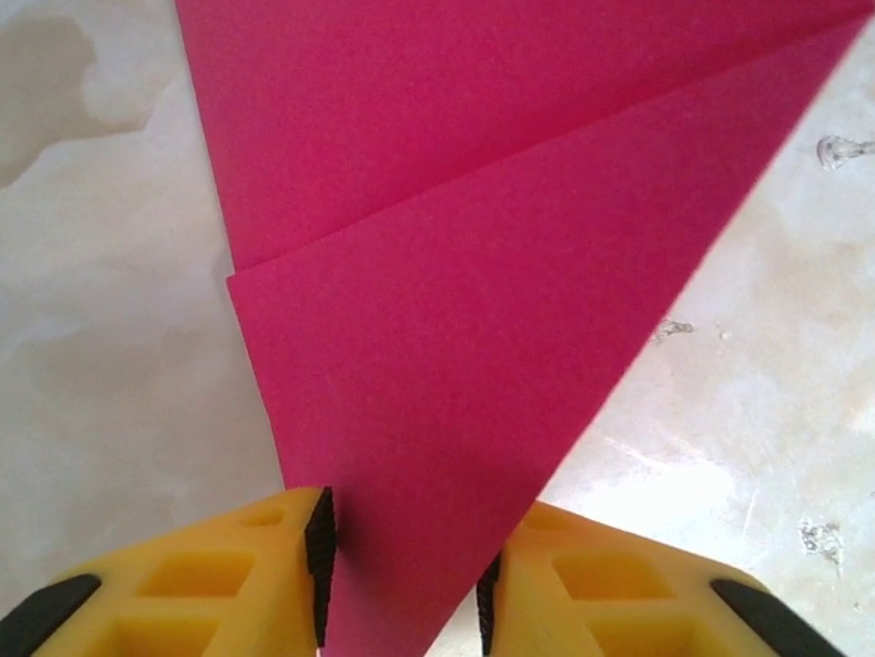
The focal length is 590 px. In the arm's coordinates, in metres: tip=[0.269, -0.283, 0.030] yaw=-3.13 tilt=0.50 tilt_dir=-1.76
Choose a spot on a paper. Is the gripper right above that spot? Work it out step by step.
Paper: pixel (444, 125)
Going straight down, the gripper lands at: (405, 518)
Offset right in the image ~ 0.007 m
Offset up in the image ~ 0.065 m
Image right, in the arm's axes = (cos(yaw), sin(yaw)) = (cos(-3.13), sin(-3.13)) = (-1.000, -0.012)
Image up, in the arm's axes = (-sin(yaw), cos(yaw)) = (0.012, -1.000)
Move = offset right * image right + offset up * image up = 0.007 * (-1.000, -0.012) + 0.065 * (0.012, -1.000) = (-0.006, -0.065) m
Target = tip + move = (0.269, -0.283) + (-0.006, -0.065) = (0.263, -0.348) m
Distance to move = sqrt((-0.006)**2 + (-0.065)**2) = 0.065 m
Lined up (within 0.02 m)? 0.065 >= 0.02, so no
